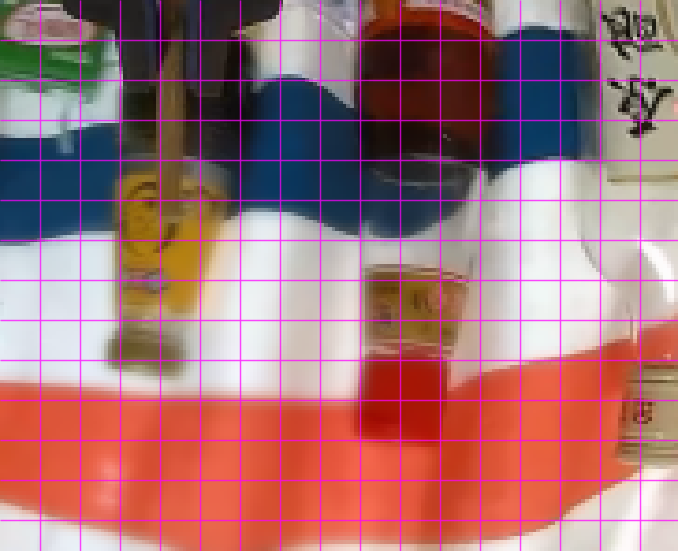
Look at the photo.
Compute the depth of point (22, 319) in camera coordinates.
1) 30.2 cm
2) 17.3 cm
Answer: 1
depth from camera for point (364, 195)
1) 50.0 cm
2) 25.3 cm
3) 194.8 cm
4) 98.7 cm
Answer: 2
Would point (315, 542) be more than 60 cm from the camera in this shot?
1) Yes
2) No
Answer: 2
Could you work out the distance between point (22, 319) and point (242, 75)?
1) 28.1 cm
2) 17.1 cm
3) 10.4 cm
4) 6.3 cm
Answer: 2
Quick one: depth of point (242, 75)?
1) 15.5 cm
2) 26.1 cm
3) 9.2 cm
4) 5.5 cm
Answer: 2
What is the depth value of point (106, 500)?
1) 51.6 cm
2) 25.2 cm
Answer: 2
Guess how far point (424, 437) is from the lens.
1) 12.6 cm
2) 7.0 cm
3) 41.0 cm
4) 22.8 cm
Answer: 4
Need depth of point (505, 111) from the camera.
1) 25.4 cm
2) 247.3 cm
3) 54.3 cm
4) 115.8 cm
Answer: 1
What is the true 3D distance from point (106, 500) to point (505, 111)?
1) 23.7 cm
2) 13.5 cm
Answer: 1
